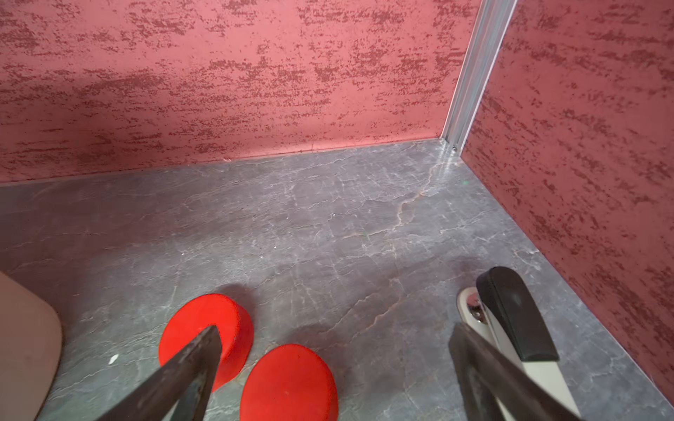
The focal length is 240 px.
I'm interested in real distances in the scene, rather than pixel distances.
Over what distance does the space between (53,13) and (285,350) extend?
45.4 cm

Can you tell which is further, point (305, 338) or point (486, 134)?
point (486, 134)

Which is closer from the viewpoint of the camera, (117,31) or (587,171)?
(587,171)

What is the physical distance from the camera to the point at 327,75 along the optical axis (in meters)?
0.372

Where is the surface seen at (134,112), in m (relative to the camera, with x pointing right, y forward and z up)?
(-0.310, 0.370, 0.137)

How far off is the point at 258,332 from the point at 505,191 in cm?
39.9

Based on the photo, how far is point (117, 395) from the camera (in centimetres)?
19.3

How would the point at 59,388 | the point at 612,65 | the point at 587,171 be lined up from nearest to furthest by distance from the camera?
1. the point at 59,388
2. the point at 612,65
3. the point at 587,171

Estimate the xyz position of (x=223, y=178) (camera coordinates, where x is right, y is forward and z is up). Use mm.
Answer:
(-176, 380, 42)

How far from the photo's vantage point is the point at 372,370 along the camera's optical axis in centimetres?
20.0

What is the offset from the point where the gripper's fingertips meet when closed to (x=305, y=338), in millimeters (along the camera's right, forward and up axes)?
(-26, 123, -63)

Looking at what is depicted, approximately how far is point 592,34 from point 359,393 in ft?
1.294

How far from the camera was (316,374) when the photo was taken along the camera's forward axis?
0.175m

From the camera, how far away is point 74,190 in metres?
0.372

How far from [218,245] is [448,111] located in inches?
17.52

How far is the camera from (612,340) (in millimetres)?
207

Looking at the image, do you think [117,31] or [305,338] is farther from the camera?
[117,31]

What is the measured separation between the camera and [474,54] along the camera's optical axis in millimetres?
373

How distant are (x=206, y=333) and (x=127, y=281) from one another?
0.843 feet

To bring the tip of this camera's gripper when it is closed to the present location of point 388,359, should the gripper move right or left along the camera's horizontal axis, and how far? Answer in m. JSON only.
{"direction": "right", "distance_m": 0.048}

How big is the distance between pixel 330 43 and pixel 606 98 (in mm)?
322

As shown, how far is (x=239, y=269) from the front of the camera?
0.268 meters

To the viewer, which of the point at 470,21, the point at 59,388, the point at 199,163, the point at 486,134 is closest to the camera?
the point at 59,388

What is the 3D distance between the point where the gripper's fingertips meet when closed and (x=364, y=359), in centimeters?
13.5

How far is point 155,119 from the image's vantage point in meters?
0.381

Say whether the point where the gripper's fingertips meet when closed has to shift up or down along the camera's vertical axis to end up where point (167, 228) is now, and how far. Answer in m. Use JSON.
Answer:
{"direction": "up", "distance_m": 0.023}

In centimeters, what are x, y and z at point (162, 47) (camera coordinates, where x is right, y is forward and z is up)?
(-23.1, 32.1, 20.1)
